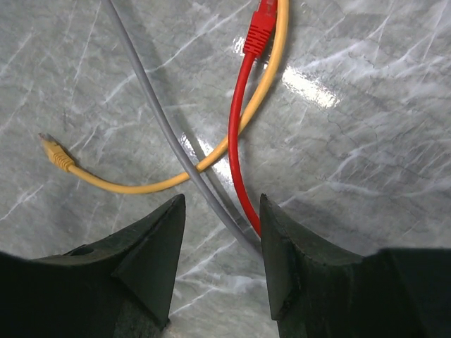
If a person described the yellow plug seen at <57, 155> as being to the left of the red plug seen at <263, 17> here, did they make an error?
no
Suppose a toss meant for the red plug seen at <263, 17> hit the yellow plug seen at <57, 155> instead. Did it go wide to the right or left of the target, as seen by the camera?
left
